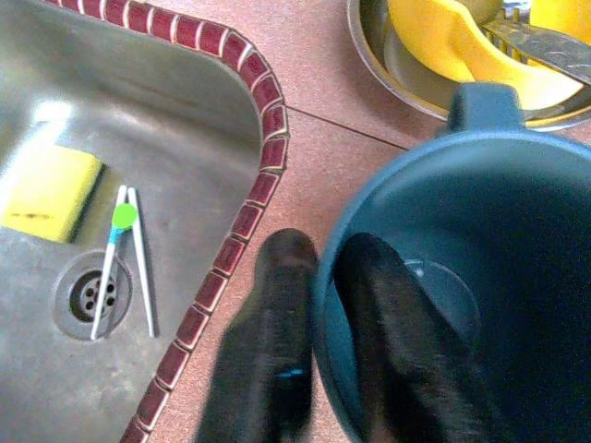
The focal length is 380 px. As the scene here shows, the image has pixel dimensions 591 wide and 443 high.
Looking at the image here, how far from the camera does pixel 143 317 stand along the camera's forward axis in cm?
34.5

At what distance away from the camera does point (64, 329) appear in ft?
1.146

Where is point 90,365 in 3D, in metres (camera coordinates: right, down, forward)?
(-0.191, 0.134, 0.338)

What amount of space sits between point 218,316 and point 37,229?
278 mm

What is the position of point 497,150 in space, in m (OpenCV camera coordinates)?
(0.039, -0.014, 0.073)

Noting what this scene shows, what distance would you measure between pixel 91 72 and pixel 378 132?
0.926 feet

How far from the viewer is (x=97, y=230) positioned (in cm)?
37.1

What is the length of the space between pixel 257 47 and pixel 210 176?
17.1 cm

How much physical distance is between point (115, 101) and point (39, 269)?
18.3cm

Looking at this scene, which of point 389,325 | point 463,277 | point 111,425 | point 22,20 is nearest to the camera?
point 389,325

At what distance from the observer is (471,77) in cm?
13.5

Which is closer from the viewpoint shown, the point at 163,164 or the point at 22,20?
the point at 22,20

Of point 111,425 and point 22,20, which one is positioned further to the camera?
point 111,425

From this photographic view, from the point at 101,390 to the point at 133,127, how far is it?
0.254m

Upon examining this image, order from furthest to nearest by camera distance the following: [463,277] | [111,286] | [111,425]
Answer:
[111,286]
[111,425]
[463,277]

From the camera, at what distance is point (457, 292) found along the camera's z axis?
0.124 metres

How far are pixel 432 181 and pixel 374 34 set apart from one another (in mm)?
127

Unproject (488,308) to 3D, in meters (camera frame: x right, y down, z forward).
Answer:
(0.061, 0.029, 0.119)

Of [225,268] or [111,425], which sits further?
[111,425]

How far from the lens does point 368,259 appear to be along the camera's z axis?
0.225 ft

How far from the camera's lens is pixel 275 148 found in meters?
0.195

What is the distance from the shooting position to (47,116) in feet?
1.246

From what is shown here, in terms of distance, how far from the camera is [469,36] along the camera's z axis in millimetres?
126
